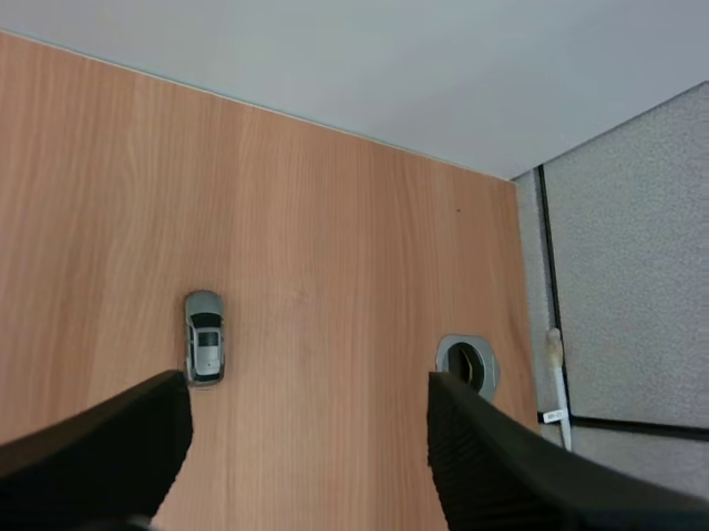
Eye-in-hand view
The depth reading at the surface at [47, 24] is 28.7 cm.
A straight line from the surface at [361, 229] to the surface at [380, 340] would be 10.5 cm long.
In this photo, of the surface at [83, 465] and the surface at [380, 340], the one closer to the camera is the surface at [83, 465].
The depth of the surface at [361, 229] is 40.7 cm.
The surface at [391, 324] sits 40.0 cm from the camera.
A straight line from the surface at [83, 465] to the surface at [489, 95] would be 37.9 cm long.
